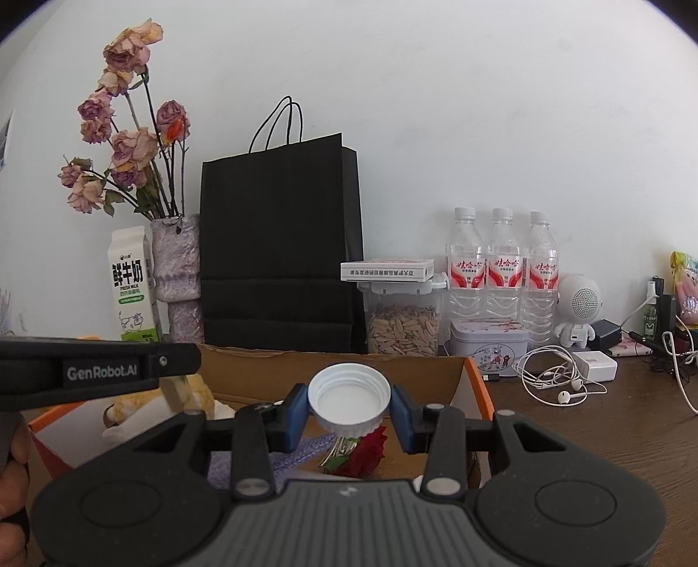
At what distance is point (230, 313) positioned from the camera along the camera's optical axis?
497 mm

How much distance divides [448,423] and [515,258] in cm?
43.2

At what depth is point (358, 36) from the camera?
442mm

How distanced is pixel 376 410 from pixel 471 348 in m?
0.299

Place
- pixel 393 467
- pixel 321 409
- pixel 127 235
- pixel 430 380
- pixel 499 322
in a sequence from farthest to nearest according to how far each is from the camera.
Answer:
pixel 127 235 → pixel 499 322 → pixel 430 380 → pixel 393 467 → pixel 321 409

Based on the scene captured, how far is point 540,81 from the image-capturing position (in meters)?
0.393

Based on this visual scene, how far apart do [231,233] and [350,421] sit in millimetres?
420

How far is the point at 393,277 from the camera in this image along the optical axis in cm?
36.6

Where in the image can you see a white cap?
[347,399]

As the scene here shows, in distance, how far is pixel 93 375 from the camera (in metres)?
0.085

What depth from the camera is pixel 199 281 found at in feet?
1.681

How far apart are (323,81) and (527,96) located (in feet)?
1.209

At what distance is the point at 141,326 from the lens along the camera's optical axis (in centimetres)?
49.5

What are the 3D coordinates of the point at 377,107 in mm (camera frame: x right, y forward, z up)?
(47, 474, 357)

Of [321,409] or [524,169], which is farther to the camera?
[524,169]

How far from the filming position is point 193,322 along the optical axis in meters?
0.536

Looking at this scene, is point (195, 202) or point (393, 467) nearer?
point (393, 467)

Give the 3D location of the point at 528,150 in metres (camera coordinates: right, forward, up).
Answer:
(0.301, 0.435, 0.278)

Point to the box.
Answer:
(477, 384)
